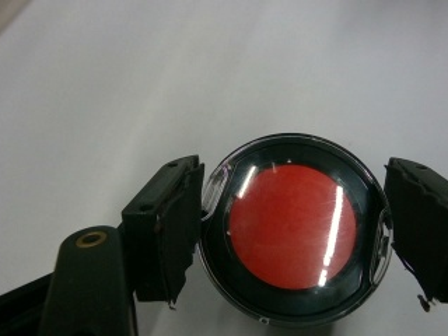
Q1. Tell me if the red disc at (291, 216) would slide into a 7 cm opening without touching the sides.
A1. Yes.

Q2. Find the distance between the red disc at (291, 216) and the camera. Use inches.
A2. 3.2 in.

